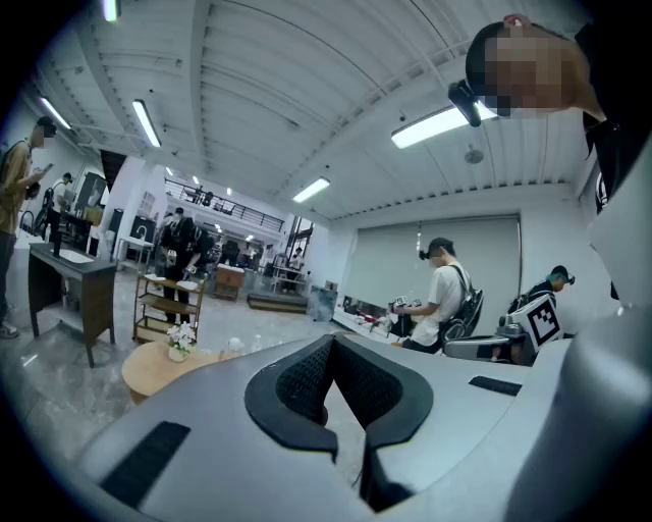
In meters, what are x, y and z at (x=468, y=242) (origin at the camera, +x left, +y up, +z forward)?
(-2.216, 0.272, 1.960)

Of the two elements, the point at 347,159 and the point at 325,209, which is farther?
the point at 325,209

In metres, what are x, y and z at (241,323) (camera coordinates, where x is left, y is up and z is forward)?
(1.437, -1.068, 2.246)

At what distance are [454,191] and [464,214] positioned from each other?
41.4cm

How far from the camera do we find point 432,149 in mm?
1424

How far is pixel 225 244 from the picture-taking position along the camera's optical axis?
358.5 centimetres

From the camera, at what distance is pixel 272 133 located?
1.74 meters

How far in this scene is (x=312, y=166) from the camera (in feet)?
7.44

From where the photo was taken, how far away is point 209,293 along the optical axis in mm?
3056

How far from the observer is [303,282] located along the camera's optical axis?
4.79 metres

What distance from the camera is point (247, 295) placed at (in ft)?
11.77

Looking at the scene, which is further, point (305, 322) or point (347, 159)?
point (305, 322)

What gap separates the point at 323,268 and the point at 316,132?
11.233 ft

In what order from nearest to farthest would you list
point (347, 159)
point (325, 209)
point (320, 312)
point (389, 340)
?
point (347, 159) → point (389, 340) → point (320, 312) → point (325, 209)

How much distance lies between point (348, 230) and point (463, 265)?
8.928 feet

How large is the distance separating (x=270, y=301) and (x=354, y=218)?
2.97 m

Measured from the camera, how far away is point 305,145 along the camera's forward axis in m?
1.93
